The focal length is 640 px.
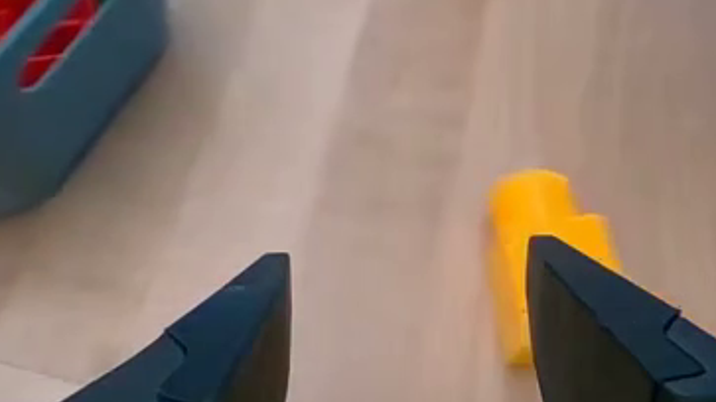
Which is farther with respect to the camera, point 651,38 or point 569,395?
point 651,38

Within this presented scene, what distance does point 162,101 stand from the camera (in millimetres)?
247

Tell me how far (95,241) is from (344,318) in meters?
0.093

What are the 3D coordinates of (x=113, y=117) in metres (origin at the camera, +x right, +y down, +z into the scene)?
(-0.096, -0.033, 0.244)

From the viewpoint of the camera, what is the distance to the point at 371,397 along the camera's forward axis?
20.5 centimetres

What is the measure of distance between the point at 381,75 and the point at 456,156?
45 millimetres

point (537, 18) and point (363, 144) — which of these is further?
point (537, 18)

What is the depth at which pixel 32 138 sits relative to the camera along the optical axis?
197 millimetres

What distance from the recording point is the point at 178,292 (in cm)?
21.7

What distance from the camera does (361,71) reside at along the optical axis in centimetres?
25.5

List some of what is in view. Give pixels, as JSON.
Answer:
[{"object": "yellow block", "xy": [515, 237]}]

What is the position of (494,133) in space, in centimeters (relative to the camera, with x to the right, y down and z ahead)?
(5.1, -2.6, 24.4)

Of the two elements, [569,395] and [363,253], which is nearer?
[569,395]

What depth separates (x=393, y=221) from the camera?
22.9cm

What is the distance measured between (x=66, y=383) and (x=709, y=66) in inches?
10.45

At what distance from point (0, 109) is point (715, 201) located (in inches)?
9.37

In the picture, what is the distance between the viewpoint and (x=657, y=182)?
0.779 ft

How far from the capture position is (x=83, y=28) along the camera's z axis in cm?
21.6
